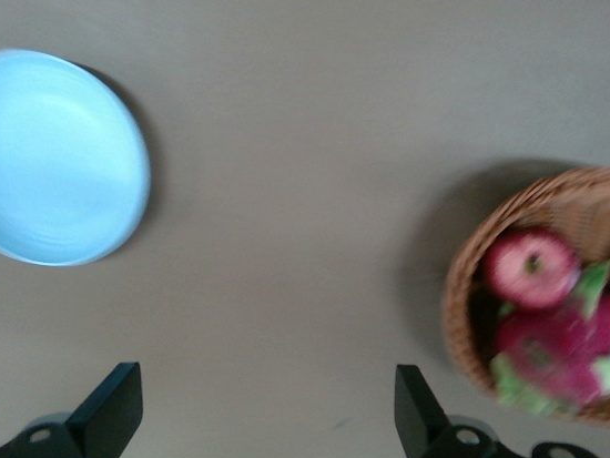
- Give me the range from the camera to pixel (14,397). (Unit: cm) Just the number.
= 48.0
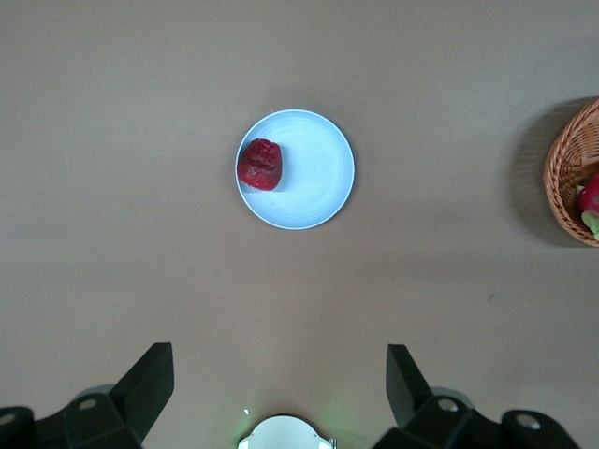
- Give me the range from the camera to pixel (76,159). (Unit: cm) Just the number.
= 63.8
